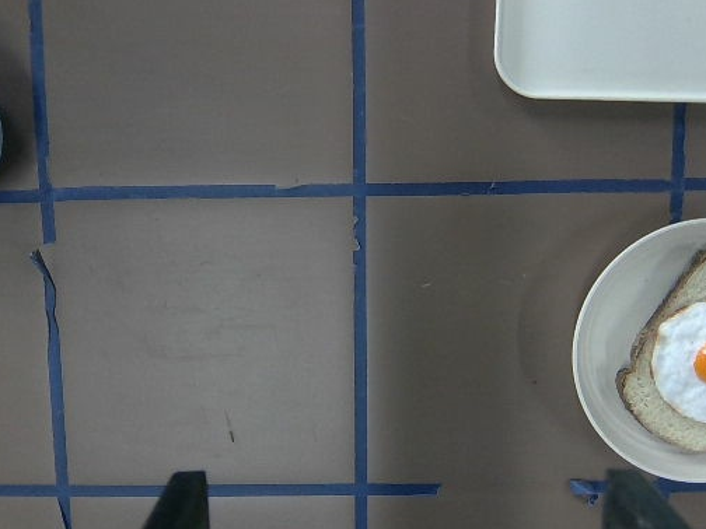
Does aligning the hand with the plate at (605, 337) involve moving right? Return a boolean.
true
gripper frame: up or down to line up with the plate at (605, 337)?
down
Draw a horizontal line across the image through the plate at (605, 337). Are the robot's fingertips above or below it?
below
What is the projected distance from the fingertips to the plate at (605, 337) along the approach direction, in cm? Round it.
33 cm
